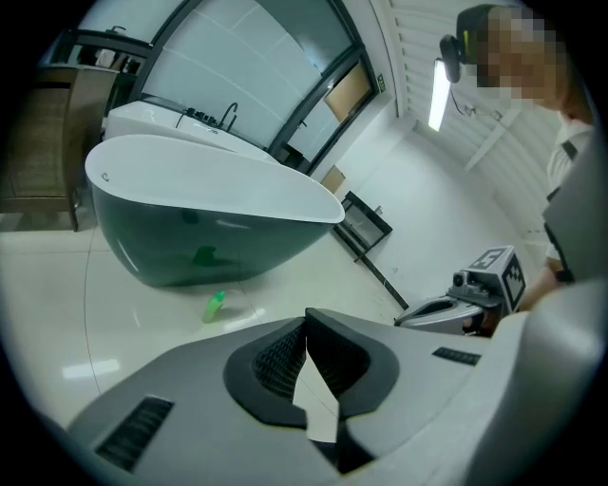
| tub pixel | (218, 190) |
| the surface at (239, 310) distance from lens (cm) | 65.5 |
